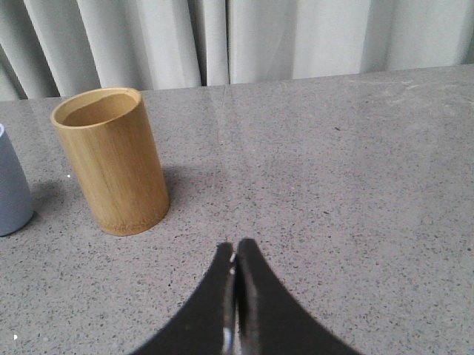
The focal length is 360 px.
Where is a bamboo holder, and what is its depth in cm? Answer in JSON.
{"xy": [102, 125], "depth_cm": 30.1}
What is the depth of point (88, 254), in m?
0.358
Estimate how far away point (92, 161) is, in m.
0.318
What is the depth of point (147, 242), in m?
0.364
